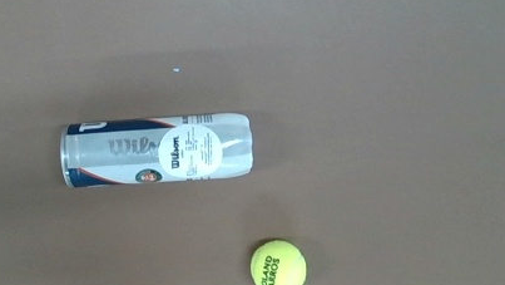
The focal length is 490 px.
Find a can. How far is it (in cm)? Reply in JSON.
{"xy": [194, 146], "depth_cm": 53.1}
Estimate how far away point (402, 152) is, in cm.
60.6
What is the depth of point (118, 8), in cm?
56.3
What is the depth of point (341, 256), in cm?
63.9
